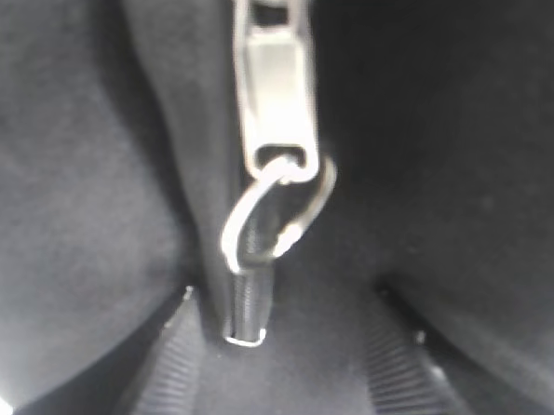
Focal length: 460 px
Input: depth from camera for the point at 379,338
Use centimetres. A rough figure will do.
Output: 11 cm, roughly.
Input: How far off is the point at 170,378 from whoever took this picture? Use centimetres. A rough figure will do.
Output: Its depth is about 9 cm.
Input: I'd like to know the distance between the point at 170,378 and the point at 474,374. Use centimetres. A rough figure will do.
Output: 6 cm
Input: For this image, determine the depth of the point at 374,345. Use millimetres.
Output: 110 mm.
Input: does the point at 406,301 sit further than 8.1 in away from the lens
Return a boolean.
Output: false
